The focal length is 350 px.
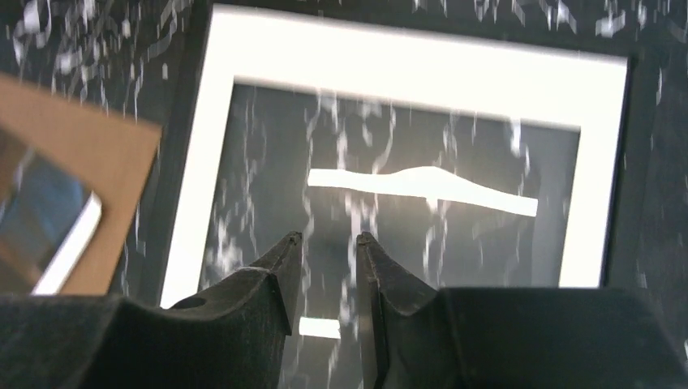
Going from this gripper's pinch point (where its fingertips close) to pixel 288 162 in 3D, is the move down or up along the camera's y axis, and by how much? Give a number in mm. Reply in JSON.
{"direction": "up", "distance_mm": 44}

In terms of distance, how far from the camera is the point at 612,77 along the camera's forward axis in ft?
0.84

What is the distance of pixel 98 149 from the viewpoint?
0.890ft

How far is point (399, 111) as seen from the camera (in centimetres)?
26.2

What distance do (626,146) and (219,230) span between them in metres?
0.30

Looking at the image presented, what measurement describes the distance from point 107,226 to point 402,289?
267mm

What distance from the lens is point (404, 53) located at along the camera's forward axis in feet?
0.87

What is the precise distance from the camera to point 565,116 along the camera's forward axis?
256 mm

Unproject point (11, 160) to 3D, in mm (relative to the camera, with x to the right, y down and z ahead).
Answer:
(-262, -30, 274)

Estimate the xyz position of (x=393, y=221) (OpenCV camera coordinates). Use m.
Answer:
(0.036, 0.017, 0.258)

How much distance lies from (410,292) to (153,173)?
0.822 feet

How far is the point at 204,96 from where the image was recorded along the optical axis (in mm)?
267

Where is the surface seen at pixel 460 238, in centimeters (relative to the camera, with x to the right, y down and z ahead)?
(8.4, 2.9, 25.5)

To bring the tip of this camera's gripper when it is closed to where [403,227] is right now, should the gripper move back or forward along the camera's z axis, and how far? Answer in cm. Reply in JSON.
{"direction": "forward", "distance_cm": 10.8}

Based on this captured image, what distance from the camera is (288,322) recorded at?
0.394 ft

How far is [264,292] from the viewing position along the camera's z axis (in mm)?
88

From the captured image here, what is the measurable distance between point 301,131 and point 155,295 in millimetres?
161

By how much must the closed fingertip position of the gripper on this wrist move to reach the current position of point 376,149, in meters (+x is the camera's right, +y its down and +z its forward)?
(0.031, -0.054, 0.113)

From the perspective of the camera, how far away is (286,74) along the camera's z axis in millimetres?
268

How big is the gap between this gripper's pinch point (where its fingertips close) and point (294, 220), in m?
0.12

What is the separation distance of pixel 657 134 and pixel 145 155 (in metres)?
0.38

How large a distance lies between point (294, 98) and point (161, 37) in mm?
119
